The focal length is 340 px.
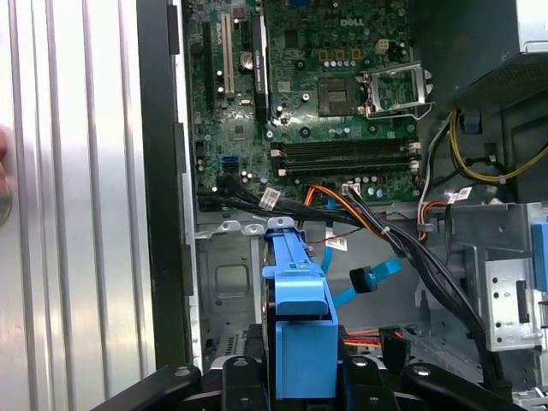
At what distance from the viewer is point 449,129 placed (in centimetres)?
36.2

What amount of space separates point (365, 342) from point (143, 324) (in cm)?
24.1

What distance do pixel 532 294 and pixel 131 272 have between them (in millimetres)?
364

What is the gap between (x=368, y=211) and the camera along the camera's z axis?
0.32m

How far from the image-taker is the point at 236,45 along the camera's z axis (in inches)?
14.30

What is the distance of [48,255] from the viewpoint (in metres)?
0.37

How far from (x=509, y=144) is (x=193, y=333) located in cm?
39.2

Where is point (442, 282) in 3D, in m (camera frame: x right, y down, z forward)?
(0.138, 0.060, 0.273)

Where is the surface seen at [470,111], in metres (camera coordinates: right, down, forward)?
(0.218, -0.107, 0.369)

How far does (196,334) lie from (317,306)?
0.12m

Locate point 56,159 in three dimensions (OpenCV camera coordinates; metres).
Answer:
(-0.240, -0.055, 0.375)

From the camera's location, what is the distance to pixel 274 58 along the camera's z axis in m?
0.37

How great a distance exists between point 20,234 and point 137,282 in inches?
5.43

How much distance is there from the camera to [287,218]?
0.22m

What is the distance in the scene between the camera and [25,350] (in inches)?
14.40

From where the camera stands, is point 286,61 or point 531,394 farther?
point 286,61

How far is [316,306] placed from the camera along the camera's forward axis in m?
0.11

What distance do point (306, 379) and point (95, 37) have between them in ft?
1.39

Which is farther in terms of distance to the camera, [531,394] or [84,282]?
[84,282]

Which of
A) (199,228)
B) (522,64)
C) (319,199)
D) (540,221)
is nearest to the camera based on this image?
(540,221)

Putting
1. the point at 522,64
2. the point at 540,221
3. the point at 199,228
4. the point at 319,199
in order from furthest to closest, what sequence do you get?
1. the point at 199,228
2. the point at 319,199
3. the point at 522,64
4. the point at 540,221

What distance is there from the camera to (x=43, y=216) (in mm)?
372

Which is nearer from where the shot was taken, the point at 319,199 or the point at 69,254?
the point at 319,199
